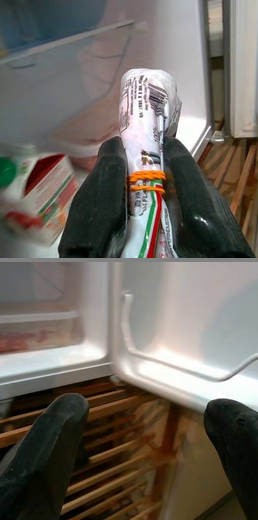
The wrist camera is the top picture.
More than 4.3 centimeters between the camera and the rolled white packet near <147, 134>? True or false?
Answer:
True.
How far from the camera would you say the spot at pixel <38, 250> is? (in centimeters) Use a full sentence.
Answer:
In camera coordinates, the spot at pixel <38, 250> has a depth of 22.4 centimeters.
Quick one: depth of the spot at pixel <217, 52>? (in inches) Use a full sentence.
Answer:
Along the camera's viewing axis, the spot at pixel <217, 52> is 12.8 inches out.
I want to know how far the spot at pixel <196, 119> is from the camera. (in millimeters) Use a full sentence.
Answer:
From where the picture was taken, the spot at pixel <196, 119> is about 388 millimeters away.
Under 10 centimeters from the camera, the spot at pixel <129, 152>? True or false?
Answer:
True.
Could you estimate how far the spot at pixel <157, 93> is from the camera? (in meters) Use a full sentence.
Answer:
The distance between the lens and the spot at pixel <157, 93> is 0.104 meters.
